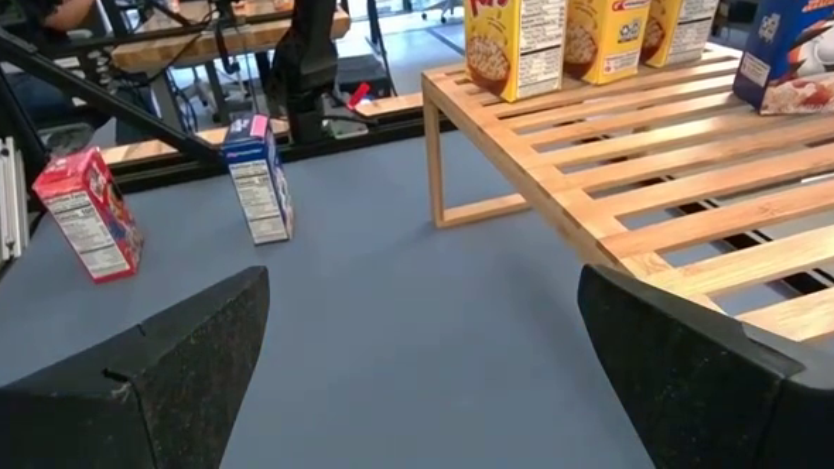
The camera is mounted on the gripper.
Question: To centre the blue cereal box located at 792,74 in the frame, would a left or right pan of the camera help?
A) right B) left
Answer: A

Question: Sorting detections by x ascending, would the small red cardboard cereal box located at 75,188 come before or after an object sitting exactly at the image centre?
A) after B) before
Answer: B

Question: Which half of the picture (right or left) would you mask so that the small red cardboard cereal box located at 75,188 stays visible?
A) right B) left
Answer: A

